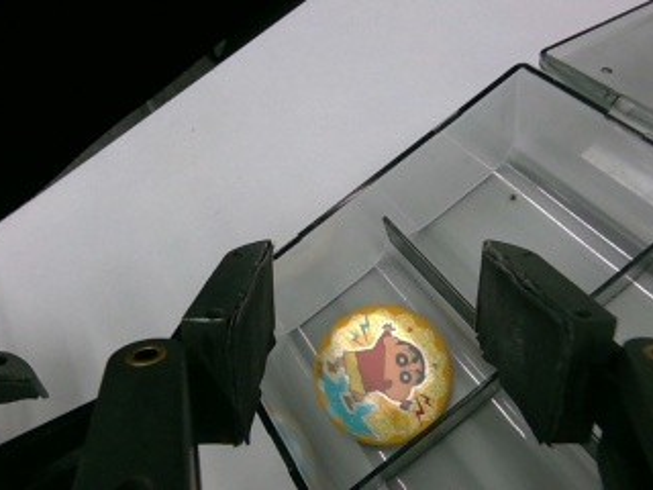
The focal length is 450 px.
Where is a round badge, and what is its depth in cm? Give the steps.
Pixel: (382, 368)
Opposite edges: (382, 307), (382, 444)
Apparent size = 444 − 307 = 137 px
Physical size ≈ 4.2 cm
Depth = focal length × physical size / apparent size = 450 × 4.2 / 137 = 13.8 cm
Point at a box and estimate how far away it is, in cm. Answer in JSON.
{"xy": [586, 156], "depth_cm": 13.6}
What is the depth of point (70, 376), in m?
0.19
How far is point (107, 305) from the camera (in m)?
0.20
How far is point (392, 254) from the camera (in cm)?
16.5
